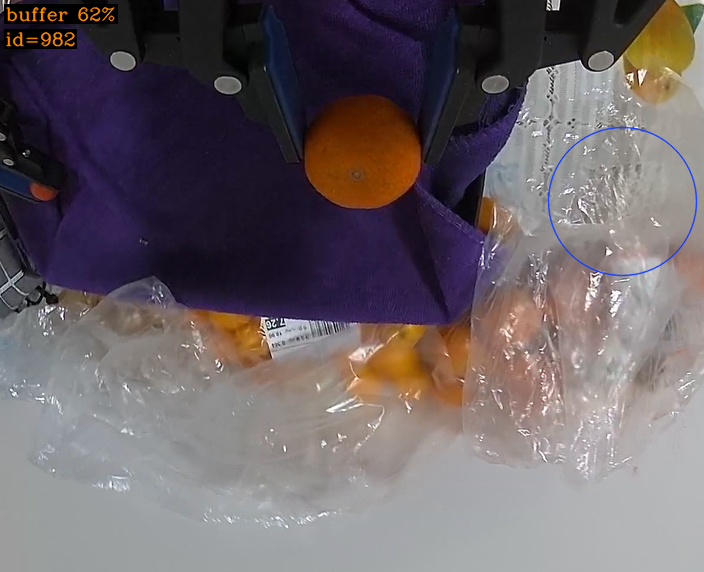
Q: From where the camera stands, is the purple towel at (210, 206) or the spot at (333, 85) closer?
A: the spot at (333, 85)
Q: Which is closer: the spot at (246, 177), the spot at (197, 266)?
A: the spot at (246, 177)
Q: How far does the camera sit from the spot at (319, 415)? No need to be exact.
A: around 8 inches
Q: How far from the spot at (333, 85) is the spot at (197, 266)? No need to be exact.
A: around 5 inches
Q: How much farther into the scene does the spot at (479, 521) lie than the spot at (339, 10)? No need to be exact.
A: around 3 inches
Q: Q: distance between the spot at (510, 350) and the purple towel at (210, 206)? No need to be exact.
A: around 7 inches
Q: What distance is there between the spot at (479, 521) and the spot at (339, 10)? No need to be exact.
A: around 12 inches
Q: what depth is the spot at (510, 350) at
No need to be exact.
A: around 7 inches
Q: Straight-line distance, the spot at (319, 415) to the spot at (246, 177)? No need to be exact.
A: around 6 inches
